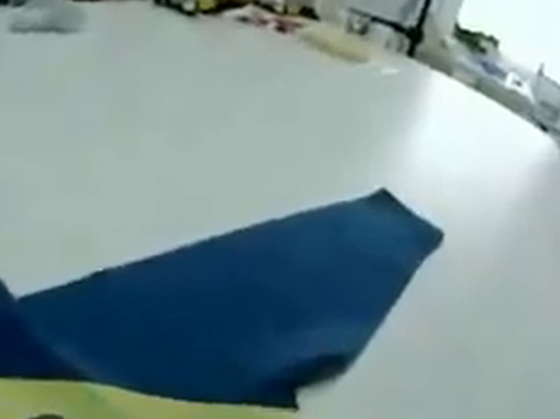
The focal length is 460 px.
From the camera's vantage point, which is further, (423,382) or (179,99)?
(179,99)

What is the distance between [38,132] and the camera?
37.7 centimetres

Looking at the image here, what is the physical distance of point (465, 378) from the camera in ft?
0.925

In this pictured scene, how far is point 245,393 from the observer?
0.213 m

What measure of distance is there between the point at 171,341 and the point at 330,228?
0.190m

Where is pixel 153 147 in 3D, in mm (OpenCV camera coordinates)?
(-114, -59, 412)

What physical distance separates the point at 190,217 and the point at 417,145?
0.458m

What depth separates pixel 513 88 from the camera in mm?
2865

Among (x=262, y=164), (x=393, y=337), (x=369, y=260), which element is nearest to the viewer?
(x=393, y=337)

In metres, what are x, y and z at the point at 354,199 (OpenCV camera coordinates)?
(0.071, -0.010, 0.443)

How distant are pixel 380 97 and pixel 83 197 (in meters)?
0.678

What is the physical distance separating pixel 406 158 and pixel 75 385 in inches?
20.45

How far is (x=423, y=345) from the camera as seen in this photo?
0.297 m

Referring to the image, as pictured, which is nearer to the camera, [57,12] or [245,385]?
[245,385]

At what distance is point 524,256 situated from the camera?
0.486m

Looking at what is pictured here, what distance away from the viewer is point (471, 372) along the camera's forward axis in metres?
0.291

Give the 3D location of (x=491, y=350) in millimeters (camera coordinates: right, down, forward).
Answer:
(166, 101, 319)

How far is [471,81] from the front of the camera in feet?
9.378

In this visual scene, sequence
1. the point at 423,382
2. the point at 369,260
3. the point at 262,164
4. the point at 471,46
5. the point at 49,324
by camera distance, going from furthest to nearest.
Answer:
1. the point at 471,46
2. the point at 262,164
3. the point at 369,260
4. the point at 423,382
5. the point at 49,324

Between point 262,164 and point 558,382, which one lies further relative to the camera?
point 262,164

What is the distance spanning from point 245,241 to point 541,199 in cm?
62.2

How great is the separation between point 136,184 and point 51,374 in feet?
0.630

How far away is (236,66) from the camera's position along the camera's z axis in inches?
28.88
